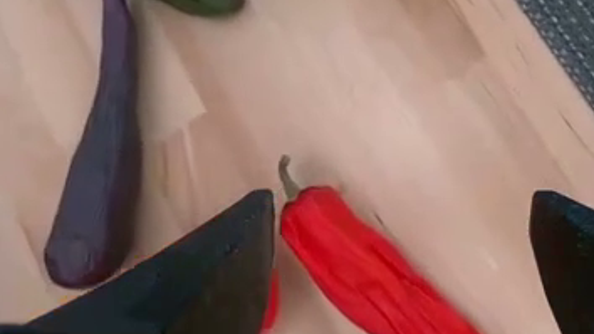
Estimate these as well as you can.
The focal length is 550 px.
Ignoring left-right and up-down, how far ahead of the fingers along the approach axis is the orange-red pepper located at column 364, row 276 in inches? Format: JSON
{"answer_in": 4.2}
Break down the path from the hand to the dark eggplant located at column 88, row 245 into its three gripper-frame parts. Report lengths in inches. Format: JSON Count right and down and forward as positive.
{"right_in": -5.7, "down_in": 3.9, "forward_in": 5.3}
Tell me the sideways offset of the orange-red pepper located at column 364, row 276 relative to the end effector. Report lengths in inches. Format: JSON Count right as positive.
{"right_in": -0.3}
